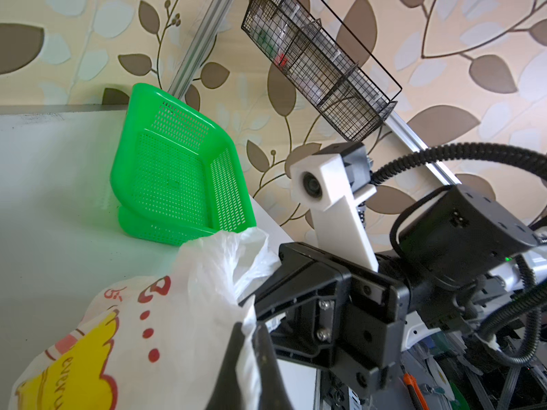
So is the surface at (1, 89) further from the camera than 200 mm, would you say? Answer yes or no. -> yes
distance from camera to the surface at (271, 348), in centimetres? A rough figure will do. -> 8 cm
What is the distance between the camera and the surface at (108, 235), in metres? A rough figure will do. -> 0.33 m
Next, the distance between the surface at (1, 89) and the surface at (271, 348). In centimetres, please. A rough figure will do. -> 55 cm
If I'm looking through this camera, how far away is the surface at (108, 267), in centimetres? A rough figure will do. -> 31 cm
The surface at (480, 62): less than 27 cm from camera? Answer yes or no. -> no
